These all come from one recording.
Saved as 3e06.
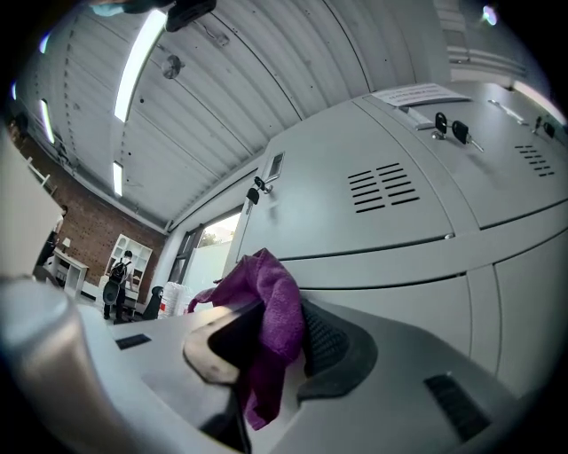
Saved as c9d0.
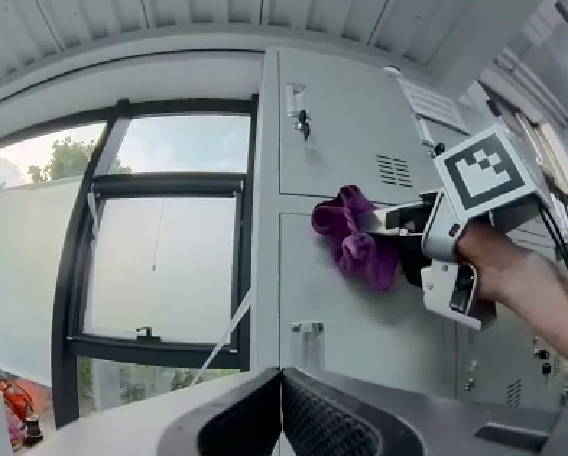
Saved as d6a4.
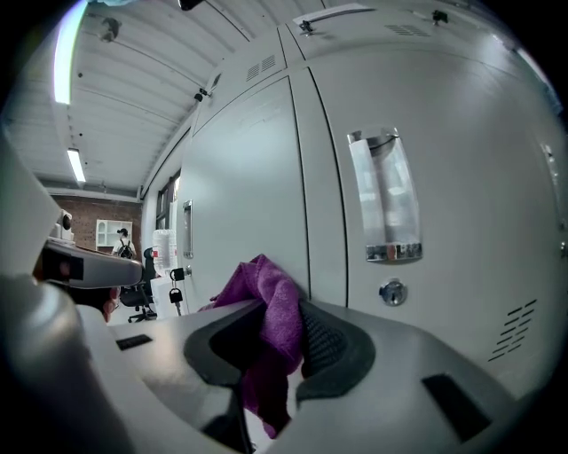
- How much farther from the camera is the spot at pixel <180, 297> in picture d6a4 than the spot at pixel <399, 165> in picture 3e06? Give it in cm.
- 7.2 centimetres
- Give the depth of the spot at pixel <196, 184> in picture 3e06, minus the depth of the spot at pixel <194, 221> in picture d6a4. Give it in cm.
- 179.1 centimetres
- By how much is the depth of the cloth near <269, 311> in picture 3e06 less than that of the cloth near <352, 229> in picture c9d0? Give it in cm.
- 17.1 centimetres
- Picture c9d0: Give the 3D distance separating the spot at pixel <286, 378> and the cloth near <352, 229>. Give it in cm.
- 20.1 centimetres
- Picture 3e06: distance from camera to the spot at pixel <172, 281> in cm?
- 237.3 centimetres
